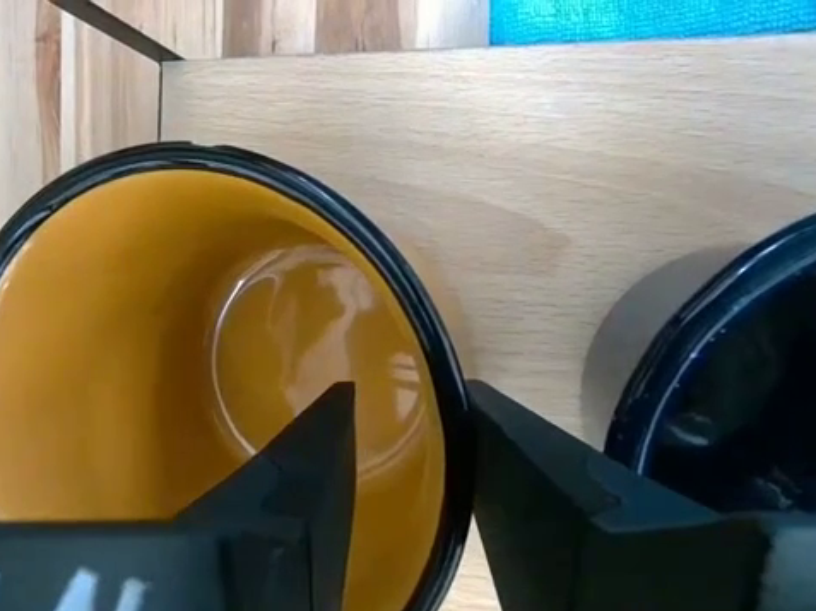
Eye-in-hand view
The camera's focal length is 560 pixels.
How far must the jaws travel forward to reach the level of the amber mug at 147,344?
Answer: 1.4 inches
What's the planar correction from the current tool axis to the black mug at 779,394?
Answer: right: 4.4 inches, down: 1.0 inches
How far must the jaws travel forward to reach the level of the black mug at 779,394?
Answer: 1.8 inches
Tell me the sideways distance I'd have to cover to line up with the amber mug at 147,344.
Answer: left: 2.6 inches
